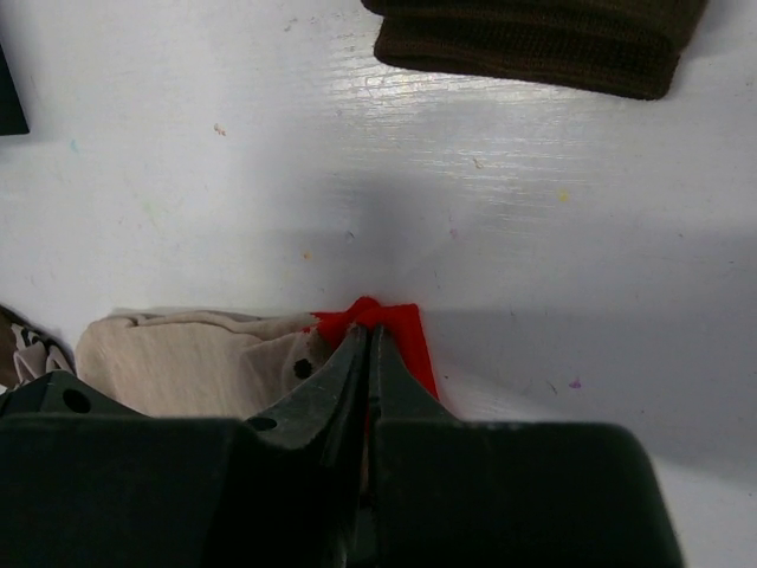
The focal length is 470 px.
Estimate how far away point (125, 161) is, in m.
0.20
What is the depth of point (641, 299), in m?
0.11
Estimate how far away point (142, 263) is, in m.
0.22
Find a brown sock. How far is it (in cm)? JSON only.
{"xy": [606, 46], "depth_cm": 9.5}
